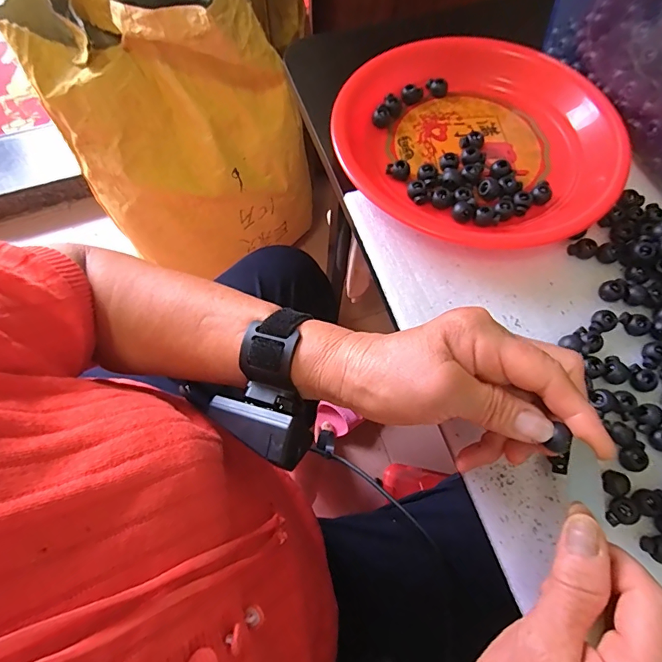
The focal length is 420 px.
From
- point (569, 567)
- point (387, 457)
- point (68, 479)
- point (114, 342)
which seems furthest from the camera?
point (387, 457)

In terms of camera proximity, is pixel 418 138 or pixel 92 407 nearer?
pixel 92 407

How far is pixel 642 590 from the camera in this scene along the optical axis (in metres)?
0.192

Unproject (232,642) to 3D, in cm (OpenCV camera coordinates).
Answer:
(-4.6, 14.6, 19.9)

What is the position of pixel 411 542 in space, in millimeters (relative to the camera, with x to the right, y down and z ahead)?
(80, 210, 423)

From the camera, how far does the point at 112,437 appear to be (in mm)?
209

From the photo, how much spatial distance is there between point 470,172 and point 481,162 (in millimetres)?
16

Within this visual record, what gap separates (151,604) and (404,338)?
0.556 ft

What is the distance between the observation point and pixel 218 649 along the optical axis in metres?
0.194

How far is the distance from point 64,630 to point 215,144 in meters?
0.791

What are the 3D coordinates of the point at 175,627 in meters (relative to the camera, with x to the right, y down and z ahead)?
(-0.067, 0.128, 0.183)

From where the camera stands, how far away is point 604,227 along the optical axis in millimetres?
333

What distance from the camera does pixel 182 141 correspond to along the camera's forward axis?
772 mm

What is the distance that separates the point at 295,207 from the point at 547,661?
0.911 meters

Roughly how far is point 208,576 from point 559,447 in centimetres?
18.6

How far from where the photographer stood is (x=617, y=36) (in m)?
0.359

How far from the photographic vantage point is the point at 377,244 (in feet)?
1.060

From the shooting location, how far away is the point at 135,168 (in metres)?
0.775

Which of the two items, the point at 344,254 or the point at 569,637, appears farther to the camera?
the point at 344,254

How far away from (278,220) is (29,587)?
885mm

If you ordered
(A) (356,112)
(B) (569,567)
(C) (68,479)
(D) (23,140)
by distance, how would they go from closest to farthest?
1. (C) (68,479)
2. (B) (569,567)
3. (A) (356,112)
4. (D) (23,140)

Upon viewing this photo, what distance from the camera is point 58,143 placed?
3.770ft

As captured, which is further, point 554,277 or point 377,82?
point 377,82
